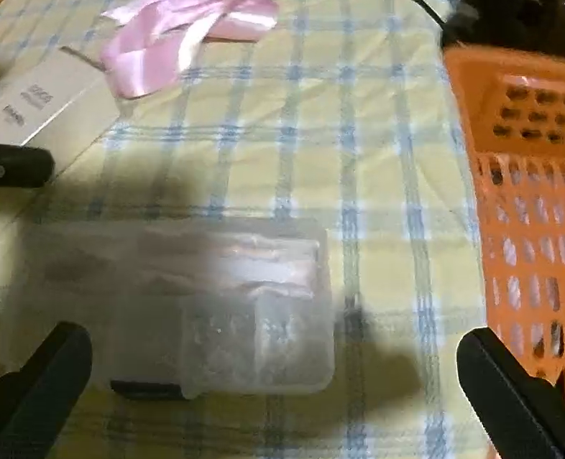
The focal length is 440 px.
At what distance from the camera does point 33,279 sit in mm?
176

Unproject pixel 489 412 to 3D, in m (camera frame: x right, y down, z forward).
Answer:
(0.046, 0.042, 0.086)

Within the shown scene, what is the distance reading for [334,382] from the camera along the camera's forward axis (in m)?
0.15

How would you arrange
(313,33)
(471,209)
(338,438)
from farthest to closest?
(313,33)
(471,209)
(338,438)

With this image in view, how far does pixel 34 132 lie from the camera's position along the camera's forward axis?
0.18 metres

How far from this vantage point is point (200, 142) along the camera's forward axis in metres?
0.21

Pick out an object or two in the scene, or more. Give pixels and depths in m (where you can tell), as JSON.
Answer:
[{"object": "clear plastic container", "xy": [215, 311]}, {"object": "perfume box", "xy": [35, 103], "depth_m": 0.187}]

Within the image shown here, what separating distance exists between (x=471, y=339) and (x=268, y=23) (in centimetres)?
20.8

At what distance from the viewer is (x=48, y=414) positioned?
7.7 centimetres

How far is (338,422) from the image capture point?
14.7 centimetres

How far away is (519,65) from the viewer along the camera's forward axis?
0.854 ft

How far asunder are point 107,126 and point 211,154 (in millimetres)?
61

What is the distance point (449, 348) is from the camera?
6.22 inches

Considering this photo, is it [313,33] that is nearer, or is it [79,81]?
[79,81]

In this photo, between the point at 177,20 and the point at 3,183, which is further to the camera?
the point at 177,20

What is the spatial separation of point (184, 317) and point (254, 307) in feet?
0.08

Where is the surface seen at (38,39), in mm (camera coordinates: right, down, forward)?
(-178, -135, 264)

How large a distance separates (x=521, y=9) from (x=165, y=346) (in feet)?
1.35
